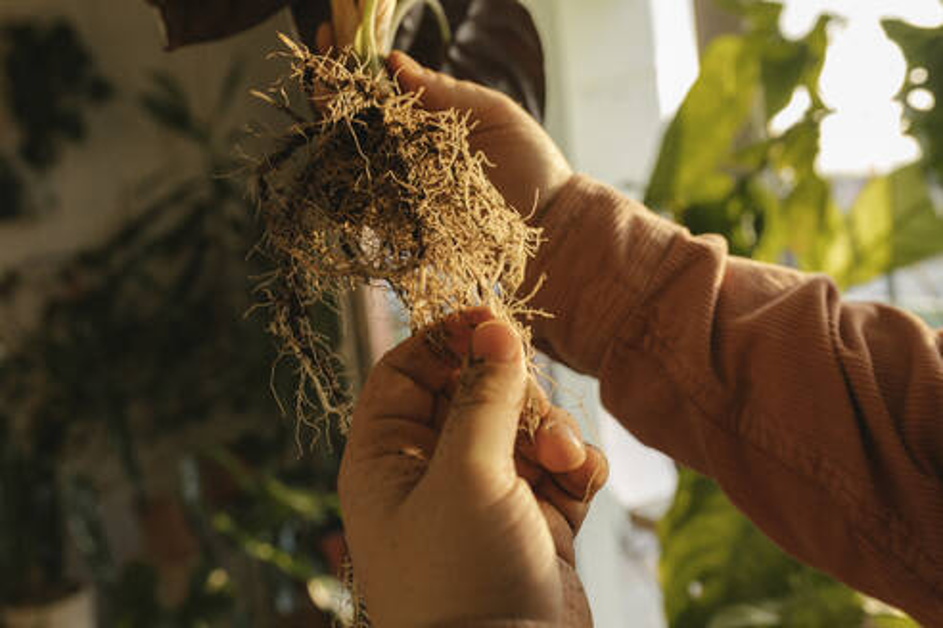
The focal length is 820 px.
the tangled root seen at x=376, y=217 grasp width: 12.0 cm
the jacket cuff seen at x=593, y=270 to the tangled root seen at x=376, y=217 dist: 13.4 cm
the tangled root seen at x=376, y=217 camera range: 34.7 cm
